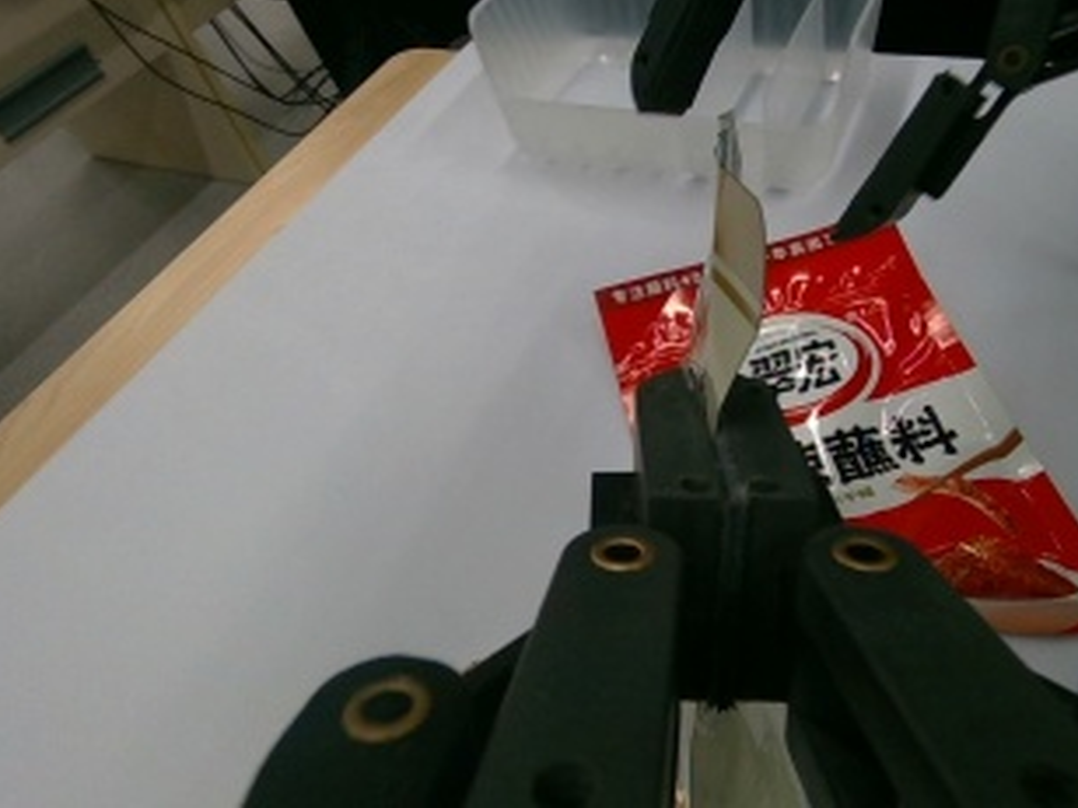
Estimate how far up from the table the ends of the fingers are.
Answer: 19.7 centimeters.
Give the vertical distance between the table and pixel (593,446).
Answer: 0.0 centimeters.
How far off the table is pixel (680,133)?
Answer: 3.2 centimeters.
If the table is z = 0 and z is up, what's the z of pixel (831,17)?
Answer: 3.5 centimeters.
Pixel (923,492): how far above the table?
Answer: 1.5 centimeters.
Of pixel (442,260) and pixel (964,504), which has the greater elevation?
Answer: Pixel (964,504).
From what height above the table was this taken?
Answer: 29.1 centimeters.
